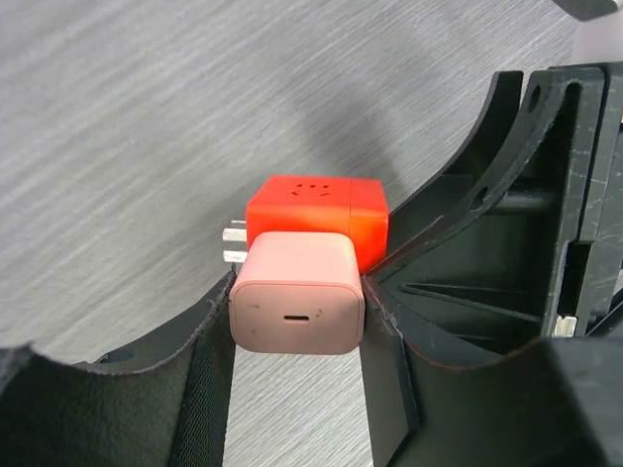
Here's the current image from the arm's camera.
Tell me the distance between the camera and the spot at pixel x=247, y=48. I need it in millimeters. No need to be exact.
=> 263
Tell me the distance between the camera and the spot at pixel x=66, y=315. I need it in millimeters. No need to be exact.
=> 237
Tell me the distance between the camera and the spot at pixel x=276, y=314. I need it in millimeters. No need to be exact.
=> 122
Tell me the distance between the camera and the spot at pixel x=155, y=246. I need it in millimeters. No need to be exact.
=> 248
